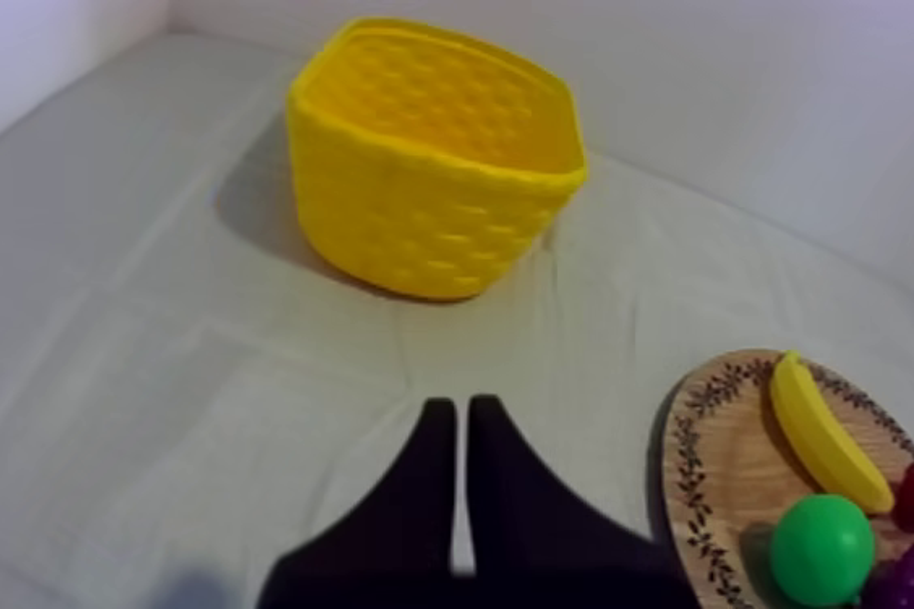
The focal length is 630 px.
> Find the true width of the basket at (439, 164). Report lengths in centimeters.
17.3 centimeters.
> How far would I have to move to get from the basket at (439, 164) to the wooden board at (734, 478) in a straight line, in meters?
0.277 meters.
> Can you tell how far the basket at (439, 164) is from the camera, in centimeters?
33.7 centimeters.
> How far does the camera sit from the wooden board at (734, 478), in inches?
14.9 inches.
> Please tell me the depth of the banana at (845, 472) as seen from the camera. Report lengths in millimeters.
370 millimeters.
